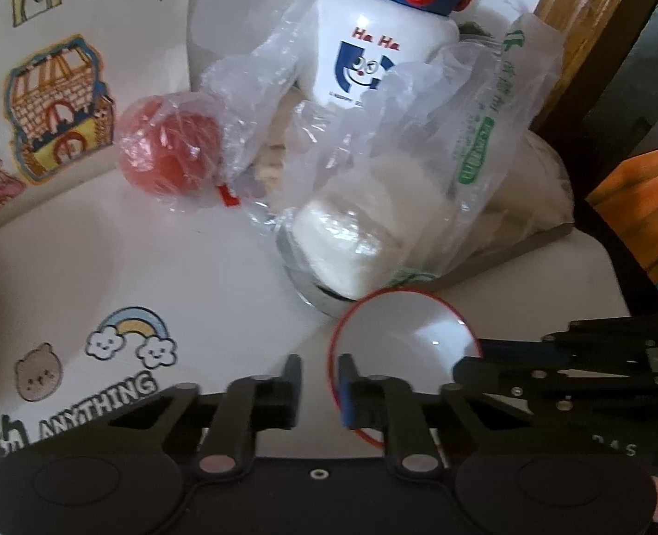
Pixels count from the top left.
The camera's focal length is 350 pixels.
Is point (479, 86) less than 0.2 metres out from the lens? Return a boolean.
true
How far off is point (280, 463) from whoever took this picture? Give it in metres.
Point (280, 463) sits about 0.06 metres away.
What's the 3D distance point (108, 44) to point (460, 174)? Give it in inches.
Looks like 9 inches.
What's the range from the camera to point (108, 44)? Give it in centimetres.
Depth: 15 centimetres.
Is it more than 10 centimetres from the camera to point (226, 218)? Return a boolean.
true
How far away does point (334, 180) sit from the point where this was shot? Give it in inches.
I'd say 7 inches.
